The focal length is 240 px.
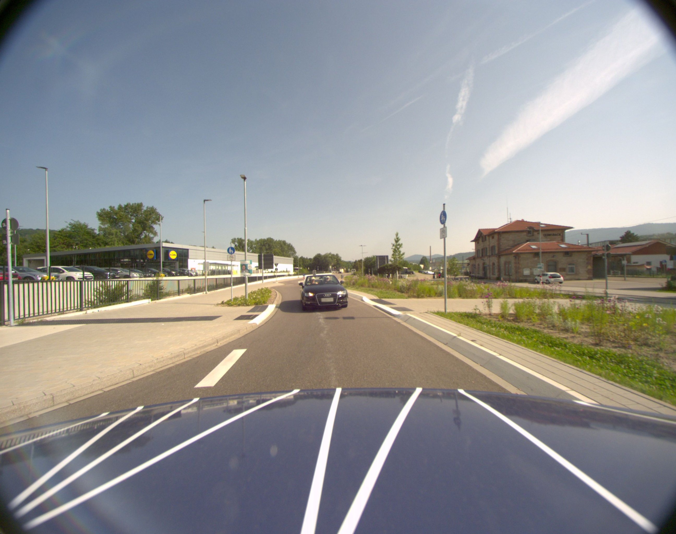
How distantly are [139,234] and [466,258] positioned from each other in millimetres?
102112

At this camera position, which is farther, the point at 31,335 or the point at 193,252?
the point at 193,252

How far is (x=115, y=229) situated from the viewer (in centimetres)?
7701

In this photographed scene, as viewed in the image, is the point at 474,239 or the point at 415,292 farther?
the point at 474,239

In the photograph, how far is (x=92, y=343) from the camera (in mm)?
5502

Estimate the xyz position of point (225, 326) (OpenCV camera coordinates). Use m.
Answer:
(-3.43, 1.70, 7.15)

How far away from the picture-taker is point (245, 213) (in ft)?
39.7

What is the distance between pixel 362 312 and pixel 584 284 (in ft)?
109

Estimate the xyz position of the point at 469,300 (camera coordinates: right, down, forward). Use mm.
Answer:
(6708, 1586, 12263)

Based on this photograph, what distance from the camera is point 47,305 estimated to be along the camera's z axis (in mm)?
15950

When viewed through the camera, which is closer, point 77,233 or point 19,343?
point 19,343

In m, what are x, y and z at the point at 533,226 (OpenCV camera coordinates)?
(32.96, -7.37, 40.25)

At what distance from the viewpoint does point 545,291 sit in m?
13.2

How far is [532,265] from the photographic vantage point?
35.2 metres

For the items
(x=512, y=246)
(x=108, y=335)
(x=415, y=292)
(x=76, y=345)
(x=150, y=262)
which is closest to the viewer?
(x=76, y=345)

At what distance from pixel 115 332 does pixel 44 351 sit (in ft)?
4.81

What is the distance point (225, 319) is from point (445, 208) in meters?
7.97

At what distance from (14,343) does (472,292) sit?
16454mm

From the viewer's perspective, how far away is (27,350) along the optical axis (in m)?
5.10

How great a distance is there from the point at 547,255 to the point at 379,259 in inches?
1261

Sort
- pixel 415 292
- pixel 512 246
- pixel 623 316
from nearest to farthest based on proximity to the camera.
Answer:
pixel 623 316, pixel 415 292, pixel 512 246

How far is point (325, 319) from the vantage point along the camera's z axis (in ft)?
25.9

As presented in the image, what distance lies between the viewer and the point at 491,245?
149 feet
